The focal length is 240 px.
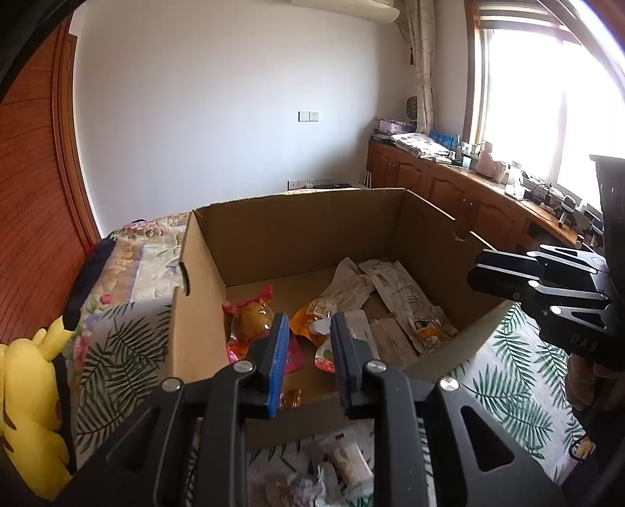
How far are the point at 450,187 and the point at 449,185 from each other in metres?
0.016

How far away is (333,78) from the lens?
1533mm

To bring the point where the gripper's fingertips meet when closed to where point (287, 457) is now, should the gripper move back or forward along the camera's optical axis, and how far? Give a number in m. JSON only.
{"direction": "forward", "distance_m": 0.022}

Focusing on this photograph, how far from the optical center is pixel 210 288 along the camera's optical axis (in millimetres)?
237

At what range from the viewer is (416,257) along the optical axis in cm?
33.2

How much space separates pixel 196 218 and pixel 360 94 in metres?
2.044

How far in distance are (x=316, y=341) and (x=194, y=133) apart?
1.806m

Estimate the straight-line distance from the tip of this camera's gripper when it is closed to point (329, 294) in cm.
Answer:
17.9

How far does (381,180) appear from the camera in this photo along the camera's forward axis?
1938 mm

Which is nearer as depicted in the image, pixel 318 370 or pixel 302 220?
pixel 318 370

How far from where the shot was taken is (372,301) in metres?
0.309

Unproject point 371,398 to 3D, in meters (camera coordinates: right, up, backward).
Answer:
(0.019, -0.045, -0.066)

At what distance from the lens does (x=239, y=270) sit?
1.032 ft

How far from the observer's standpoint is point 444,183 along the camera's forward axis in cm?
130.8

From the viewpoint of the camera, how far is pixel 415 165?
1.516 metres

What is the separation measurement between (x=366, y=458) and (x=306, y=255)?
0.870 feet

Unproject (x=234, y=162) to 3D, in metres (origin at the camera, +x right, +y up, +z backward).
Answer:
(-0.602, 0.762, -1.708)

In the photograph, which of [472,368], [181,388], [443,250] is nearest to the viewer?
[181,388]

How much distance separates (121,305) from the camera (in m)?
0.272

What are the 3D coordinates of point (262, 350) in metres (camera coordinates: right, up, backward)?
(-0.019, -0.035, -0.087)

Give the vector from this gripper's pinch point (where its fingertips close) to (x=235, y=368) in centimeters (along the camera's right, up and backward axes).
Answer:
(-2.6, -0.3, 5.6)

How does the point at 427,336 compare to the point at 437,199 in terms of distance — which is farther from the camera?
the point at 437,199

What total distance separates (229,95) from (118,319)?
5.710 ft

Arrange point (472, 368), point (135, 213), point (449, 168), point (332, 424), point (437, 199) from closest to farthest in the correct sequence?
point (332, 424)
point (472, 368)
point (449, 168)
point (437, 199)
point (135, 213)

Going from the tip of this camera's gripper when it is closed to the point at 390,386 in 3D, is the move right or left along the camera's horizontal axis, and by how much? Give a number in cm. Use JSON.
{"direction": "right", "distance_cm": 2.5}

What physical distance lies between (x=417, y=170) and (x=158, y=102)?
77.06 inches

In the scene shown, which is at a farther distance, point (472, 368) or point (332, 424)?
point (472, 368)
